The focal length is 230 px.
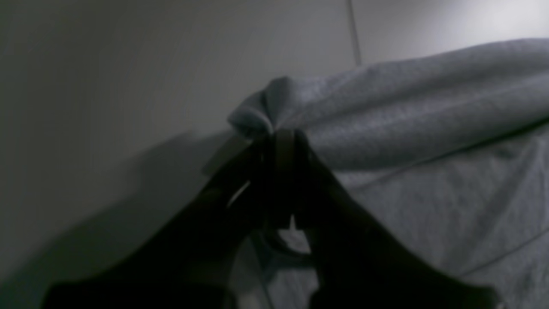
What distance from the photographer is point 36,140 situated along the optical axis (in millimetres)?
118

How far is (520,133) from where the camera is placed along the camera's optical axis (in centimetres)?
16.1

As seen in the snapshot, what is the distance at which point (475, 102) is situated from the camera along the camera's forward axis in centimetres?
14.9

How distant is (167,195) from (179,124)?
0.040m

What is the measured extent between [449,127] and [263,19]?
0.132m

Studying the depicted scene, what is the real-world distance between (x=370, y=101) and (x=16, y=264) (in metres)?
0.209

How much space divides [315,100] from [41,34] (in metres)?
0.147

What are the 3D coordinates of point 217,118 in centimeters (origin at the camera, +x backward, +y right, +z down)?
(-13.2, -3.5, -2.2)

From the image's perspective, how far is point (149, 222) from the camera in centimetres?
12.7

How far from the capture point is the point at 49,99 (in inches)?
4.66

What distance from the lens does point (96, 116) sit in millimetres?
122

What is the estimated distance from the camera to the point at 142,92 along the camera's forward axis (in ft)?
0.413

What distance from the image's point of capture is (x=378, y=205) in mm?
146

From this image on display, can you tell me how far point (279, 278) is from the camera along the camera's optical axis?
13.4 centimetres

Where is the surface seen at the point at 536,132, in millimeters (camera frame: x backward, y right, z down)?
(-162, 183, -17)

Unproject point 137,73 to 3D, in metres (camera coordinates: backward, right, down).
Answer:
(-0.125, -0.077, -0.045)

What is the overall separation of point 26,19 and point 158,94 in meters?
0.074
